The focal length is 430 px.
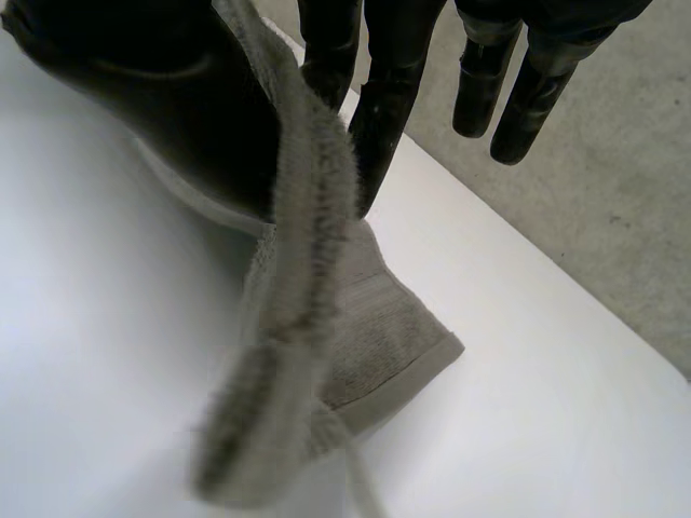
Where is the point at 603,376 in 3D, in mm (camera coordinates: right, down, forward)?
(319, 147, 514)

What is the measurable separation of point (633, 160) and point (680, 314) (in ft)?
0.751

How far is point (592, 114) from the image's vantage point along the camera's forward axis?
23.90 inches

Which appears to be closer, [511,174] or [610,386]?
[610,386]

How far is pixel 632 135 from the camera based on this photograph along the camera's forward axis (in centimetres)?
58.3

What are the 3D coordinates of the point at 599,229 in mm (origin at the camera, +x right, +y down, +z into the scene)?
(388, -39, 634)

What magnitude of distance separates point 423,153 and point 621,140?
0.299 m

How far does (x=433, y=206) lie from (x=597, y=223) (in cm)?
25.0

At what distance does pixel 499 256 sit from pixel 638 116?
26.4 cm

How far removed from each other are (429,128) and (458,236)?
0.260m

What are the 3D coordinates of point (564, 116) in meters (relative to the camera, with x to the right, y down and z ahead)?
(0.331, -0.208, 0.628)

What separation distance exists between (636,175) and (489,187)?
0.682 feet

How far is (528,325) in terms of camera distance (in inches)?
20.53

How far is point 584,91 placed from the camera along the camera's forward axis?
60.6 cm

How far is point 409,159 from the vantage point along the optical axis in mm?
716

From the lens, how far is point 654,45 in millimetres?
548

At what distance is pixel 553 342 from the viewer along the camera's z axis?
0.520 m

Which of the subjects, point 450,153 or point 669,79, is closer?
point 669,79

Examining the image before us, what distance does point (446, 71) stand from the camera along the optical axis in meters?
0.721

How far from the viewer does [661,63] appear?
0.548 meters
